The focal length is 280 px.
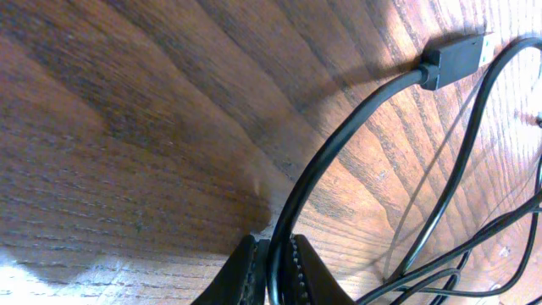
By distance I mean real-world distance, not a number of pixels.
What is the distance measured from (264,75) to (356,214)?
0.09 meters

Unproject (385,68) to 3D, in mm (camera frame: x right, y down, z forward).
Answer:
(38, -29, 92)

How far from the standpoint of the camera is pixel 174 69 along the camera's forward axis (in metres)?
0.06

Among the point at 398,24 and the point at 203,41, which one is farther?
the point at 398,24

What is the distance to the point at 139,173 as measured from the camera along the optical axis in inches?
2.50

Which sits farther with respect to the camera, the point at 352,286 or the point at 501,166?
the point at 501,166

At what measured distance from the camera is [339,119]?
0.09 meters

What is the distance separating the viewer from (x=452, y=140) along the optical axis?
14.6cm

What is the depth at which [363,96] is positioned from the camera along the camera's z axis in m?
0.09

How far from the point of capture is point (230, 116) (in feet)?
0.23

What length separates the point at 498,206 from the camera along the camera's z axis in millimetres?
277

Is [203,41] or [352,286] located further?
[352,286]

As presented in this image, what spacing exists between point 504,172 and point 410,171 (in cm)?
16.0

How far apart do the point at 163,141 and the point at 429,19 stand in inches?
3.73

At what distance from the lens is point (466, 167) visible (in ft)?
0.57

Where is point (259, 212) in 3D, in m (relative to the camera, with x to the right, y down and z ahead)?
(-0.005, 0.020, 0.091)

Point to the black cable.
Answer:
(281,222)

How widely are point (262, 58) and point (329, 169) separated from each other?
0.05 metres
